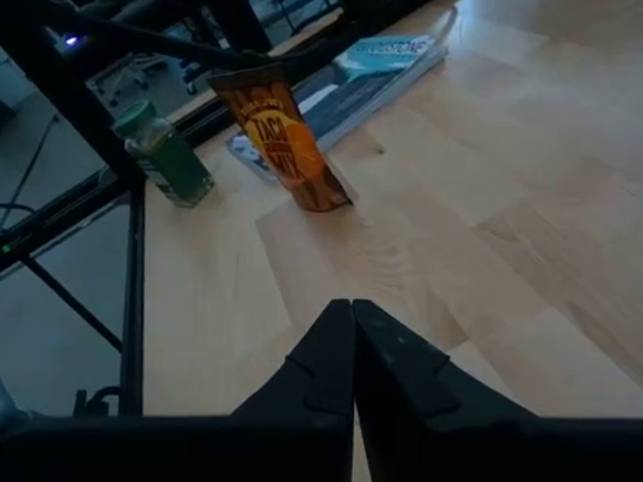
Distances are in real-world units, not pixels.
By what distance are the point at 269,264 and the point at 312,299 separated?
0.205 feet

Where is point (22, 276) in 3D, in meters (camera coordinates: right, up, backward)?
(-1.743, -0.207, -2.656)

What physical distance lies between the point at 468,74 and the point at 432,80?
0.114 ft

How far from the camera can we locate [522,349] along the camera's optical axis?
0.23 m

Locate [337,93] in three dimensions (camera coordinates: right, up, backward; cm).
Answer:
(1.7, 15.8, -50.0)

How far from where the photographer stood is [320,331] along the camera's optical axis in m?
0.09

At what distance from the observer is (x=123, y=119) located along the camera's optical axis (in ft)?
1.47

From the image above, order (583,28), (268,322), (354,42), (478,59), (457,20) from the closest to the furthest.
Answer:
(268,322) → (583,28) → (478,59) → (457,20) → (354,42)

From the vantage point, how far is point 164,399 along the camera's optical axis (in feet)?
1.03

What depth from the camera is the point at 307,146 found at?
330 millimetres

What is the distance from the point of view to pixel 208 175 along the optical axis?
495mm

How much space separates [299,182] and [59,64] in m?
0.35

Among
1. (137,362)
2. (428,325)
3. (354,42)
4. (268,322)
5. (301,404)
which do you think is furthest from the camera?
(354,42)

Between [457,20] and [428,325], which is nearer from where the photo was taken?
[428,325]

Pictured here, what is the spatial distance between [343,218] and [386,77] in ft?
0.62

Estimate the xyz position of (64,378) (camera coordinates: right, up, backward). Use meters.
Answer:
(-0.990, -0.531, -1.762)

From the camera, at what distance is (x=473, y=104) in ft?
1.28

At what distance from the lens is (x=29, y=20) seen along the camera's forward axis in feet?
1.56

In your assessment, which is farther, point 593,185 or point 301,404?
point 593,185

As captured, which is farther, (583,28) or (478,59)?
(478,59)

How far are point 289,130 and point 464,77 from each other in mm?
193

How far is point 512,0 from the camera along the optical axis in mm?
489

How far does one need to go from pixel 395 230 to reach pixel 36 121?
17.873 ft
